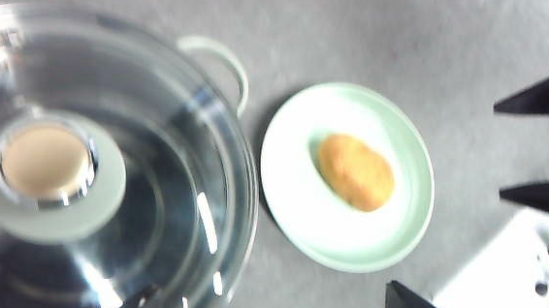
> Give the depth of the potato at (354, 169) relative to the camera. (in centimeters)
45.0 centimeters.
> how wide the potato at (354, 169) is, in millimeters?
58 millimeters.
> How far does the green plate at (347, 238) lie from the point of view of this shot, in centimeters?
47.4 centimeters.
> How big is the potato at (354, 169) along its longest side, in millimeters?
90 millimeters.
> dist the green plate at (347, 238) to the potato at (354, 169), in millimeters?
77 millimeters.
